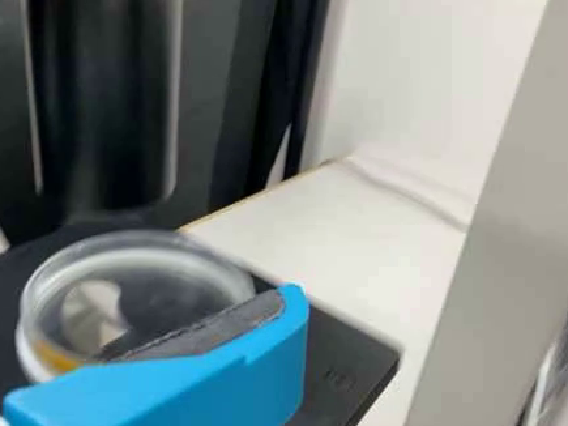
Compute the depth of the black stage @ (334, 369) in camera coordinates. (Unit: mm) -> Approximately 256 millimeters.
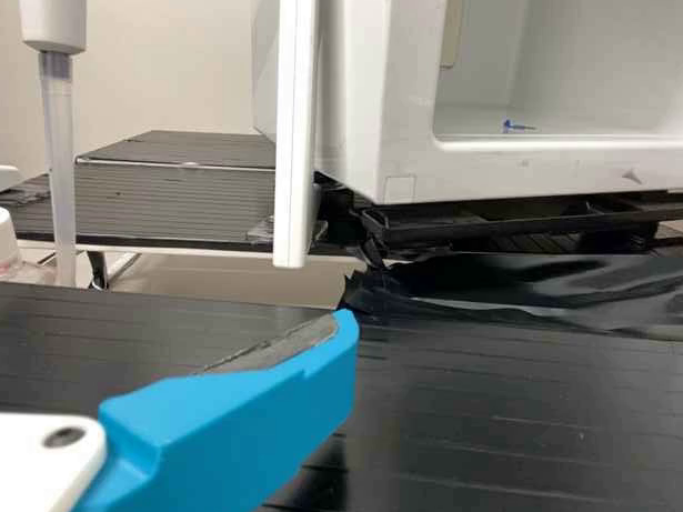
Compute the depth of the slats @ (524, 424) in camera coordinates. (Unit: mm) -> Approximately 172 millimeters.
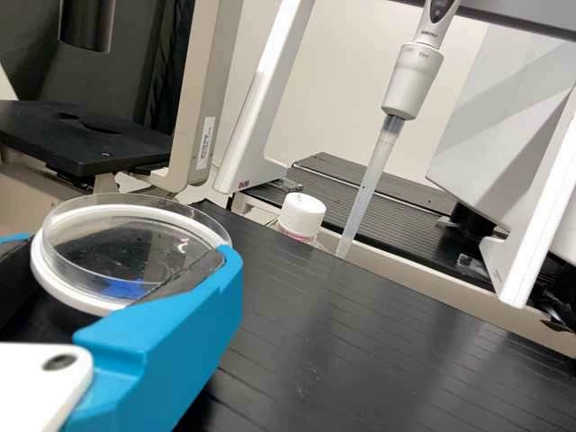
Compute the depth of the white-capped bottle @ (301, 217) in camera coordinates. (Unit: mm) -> Approximately 343 millimeters.
